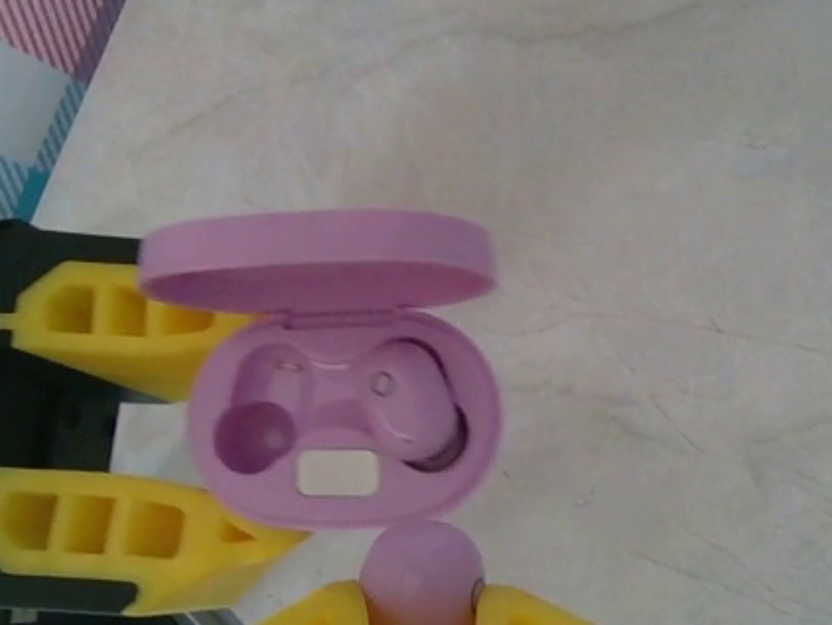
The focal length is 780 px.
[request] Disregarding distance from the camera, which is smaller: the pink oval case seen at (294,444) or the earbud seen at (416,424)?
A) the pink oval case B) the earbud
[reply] B
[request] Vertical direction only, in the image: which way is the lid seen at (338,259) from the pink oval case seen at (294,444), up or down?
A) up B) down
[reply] A
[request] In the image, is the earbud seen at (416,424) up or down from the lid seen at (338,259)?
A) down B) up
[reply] A
